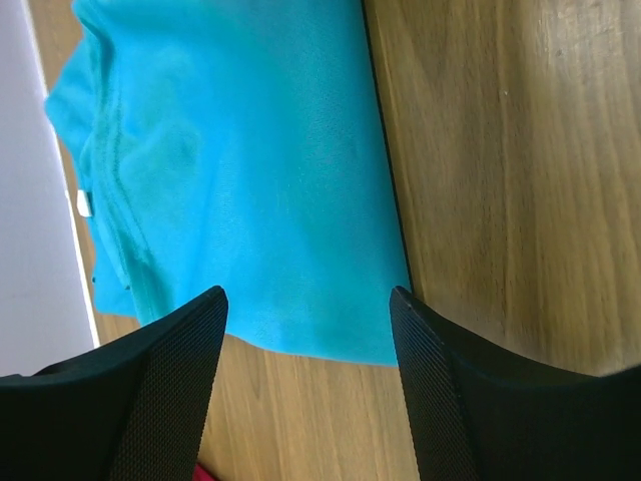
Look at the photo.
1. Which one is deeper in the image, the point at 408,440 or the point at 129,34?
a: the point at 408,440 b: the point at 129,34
b
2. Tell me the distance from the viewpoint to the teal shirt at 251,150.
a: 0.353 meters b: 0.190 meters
b
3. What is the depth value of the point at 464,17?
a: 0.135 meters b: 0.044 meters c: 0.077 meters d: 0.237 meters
a
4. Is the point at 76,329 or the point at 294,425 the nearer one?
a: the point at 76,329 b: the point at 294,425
b
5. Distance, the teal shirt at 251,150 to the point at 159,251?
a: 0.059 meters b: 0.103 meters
b
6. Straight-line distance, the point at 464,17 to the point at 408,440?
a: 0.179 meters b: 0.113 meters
a
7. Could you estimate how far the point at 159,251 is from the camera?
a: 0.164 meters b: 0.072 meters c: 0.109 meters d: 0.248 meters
d
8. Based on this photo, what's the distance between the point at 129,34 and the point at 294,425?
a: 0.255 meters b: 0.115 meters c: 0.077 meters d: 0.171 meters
a
